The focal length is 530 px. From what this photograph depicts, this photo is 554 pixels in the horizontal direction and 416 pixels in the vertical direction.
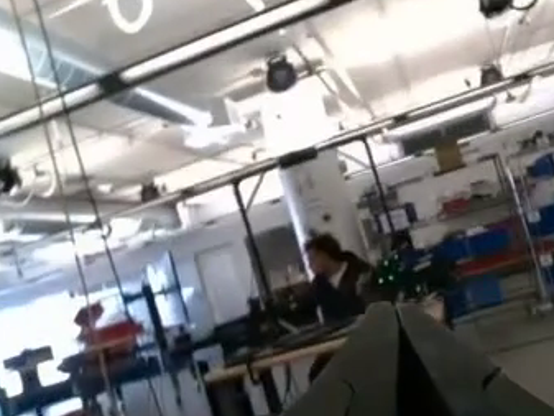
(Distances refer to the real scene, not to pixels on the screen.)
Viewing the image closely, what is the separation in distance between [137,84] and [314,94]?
1.775m

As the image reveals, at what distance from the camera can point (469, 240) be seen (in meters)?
5.174

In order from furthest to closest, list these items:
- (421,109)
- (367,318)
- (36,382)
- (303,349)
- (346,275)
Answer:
(421,109) > (36,382) > (346,275) > (303,349) > (367,318)

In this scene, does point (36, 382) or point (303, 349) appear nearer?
point (303, 349)

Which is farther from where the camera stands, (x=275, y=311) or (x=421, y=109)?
(x=421, y=109)

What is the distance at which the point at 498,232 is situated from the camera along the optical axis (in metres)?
5.117

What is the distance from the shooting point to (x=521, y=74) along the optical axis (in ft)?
17.613

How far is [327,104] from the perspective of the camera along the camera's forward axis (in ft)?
16.666

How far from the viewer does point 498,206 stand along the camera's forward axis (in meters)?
5.210

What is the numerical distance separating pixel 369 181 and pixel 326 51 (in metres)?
1.482

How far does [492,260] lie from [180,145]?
323.2 cm

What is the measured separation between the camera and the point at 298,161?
4.857m

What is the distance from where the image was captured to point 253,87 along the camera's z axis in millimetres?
4934

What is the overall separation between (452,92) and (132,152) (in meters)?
3.273

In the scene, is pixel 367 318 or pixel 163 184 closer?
pixel 367 318

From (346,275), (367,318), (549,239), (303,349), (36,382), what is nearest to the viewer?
(367,318)

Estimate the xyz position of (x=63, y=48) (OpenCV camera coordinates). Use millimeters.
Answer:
(-1335, -1007, 3632)

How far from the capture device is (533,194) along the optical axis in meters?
5.127

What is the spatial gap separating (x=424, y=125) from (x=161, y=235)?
2.932 metres

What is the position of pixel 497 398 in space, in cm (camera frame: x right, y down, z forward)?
(2.7, 2.4, 6.2)

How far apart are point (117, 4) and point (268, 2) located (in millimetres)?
1006

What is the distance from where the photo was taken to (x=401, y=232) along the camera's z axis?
5.238 m

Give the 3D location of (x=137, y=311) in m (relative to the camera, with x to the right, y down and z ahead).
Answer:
(-0.945, 0.716, 3.801)
